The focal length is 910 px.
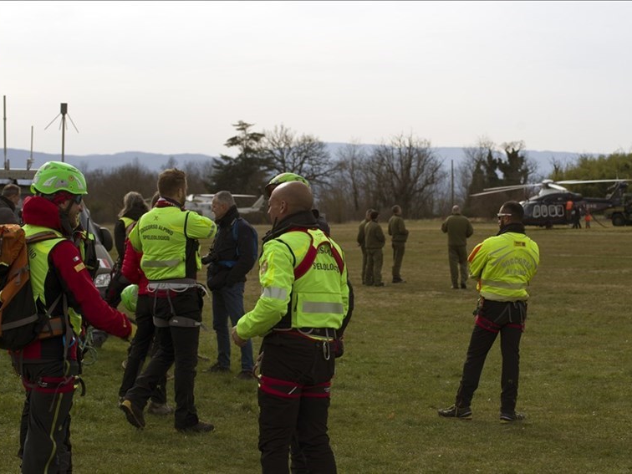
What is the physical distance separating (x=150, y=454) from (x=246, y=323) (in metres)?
2.68

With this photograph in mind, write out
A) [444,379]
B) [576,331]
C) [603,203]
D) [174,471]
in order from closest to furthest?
[174,471] < [444,379] < [576,331] < [603,203]

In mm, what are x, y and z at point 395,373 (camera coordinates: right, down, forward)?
(996, 1701, 11317)

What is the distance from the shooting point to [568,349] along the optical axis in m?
13.2

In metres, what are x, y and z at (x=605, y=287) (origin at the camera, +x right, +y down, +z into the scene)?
(7.18, 1.26, 22.44)

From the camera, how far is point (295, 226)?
5.29m

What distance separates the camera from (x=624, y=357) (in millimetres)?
12313

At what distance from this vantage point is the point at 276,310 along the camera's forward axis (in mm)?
5048

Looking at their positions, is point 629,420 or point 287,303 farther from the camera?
point 629,420

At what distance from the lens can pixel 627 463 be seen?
717 cm

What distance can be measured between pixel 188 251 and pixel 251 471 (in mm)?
1953

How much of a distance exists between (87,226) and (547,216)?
46.1 m

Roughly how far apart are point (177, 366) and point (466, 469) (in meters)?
2.56

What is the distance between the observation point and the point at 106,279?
40.4ft

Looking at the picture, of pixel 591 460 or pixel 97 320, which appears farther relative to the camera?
pixel 591 460

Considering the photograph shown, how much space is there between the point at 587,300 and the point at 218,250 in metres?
12.2

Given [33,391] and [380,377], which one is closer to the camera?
[33,391]

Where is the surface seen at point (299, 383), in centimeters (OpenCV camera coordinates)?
(-9, 84, 521)

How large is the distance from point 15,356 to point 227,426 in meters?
3.28

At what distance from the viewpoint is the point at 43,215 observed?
17.5ft

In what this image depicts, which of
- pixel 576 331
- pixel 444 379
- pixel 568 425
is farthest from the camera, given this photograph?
pixel 576 331

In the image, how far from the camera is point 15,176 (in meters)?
14.0

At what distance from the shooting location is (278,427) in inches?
204
